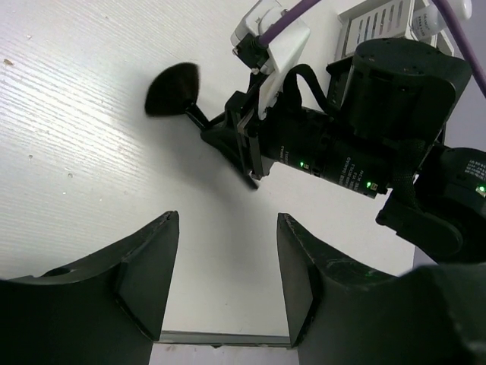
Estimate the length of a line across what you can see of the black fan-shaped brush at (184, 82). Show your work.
Actual span ≈ 6.5 cm
Edges: (176, 115), (190, 63)
Span in the image = √((190 − 176)² + (115 − 63)²) = 54 px
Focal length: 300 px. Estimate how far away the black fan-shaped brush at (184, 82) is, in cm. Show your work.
Depth = focal length × actual span ÷ span in the image = 300 × 6.5 ÷ 54 = 36.1 cm
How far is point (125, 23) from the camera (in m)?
0.307
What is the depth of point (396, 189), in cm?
21.4
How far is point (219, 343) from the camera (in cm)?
37.2
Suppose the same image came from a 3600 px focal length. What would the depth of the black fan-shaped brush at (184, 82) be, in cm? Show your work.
Depth = focal length × actual span ÷ span in the image = 3600 × 6.5 ÷ 54 = 433.3 cm
